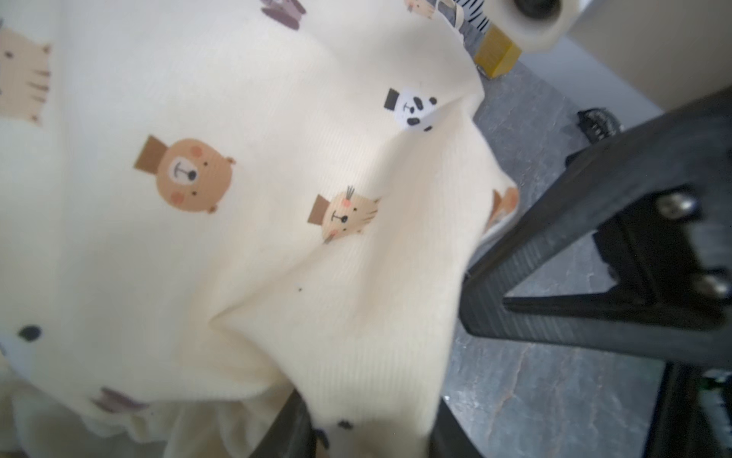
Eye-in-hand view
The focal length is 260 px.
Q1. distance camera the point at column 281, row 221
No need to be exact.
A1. Depth: 4 inches.

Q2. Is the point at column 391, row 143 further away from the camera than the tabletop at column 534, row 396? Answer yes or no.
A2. No.

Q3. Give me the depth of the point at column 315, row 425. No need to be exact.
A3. 3 inches from the camera.

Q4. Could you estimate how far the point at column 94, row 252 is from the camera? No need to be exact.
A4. Roughly 3 inches.

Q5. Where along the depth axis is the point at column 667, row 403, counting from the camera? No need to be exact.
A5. Close to 8 inches.

